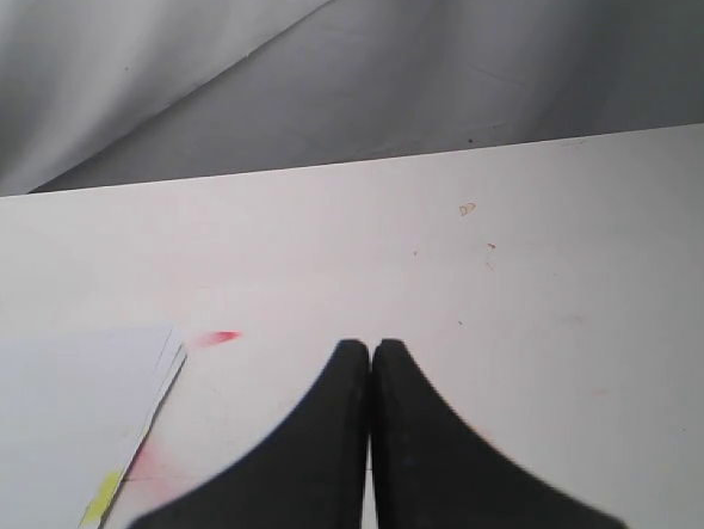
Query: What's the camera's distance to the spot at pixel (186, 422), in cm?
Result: It's roughly 37.8 centimetres from the lens.
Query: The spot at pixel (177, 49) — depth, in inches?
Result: Estimated at 34.0 inches.
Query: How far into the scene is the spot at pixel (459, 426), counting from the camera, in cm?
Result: Somewhere near 8.3 centimetres.
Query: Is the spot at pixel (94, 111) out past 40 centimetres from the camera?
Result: yes
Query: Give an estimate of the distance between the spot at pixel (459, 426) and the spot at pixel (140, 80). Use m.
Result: approx 0.922 metres
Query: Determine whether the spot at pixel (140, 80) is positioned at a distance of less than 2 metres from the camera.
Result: yes
